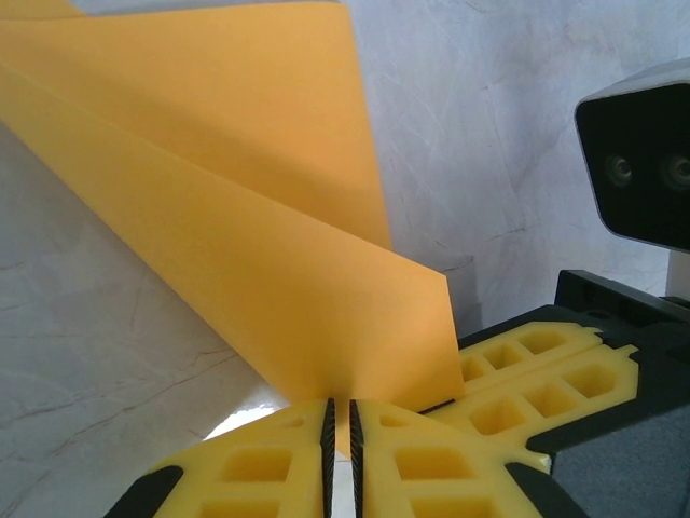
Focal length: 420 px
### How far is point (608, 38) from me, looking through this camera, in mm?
It's 198 mm away.

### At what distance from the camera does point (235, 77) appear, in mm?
Maybe 84 mm.

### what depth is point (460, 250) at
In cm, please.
Depth: 14.5 cm.

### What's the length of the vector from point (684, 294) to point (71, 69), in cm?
Roughly 16.8 cm.

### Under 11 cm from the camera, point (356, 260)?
Yes.

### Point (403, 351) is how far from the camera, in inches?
Maybe 3.8 in.

